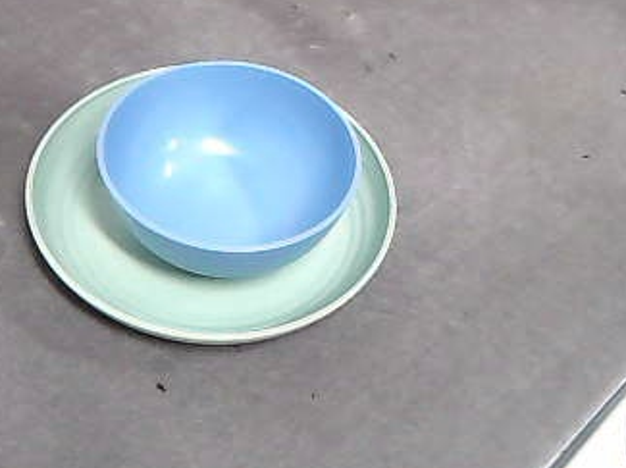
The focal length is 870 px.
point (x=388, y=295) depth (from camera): 0.478 meters
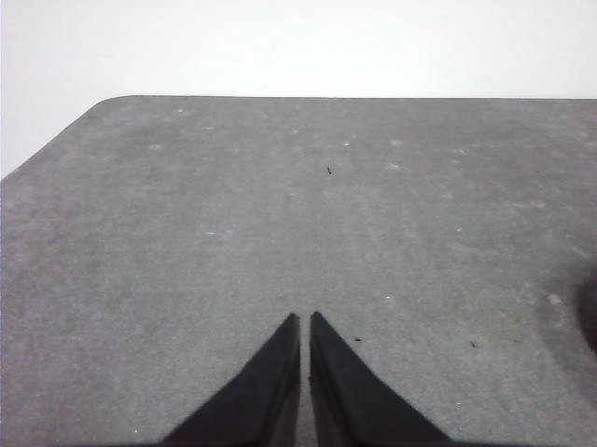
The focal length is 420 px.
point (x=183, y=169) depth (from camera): 0.472 meters
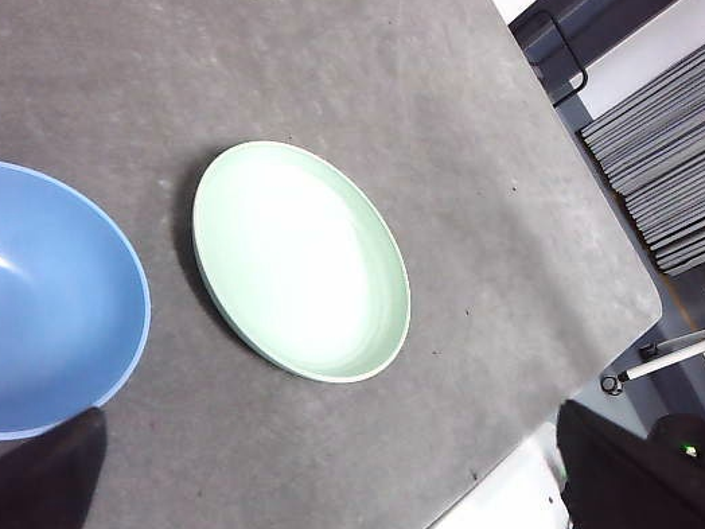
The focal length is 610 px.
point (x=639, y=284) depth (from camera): 0.931 meters
